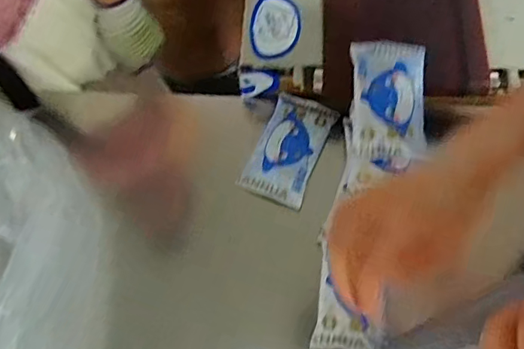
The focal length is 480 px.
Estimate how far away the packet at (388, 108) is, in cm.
55.1
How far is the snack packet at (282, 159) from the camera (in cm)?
62.0
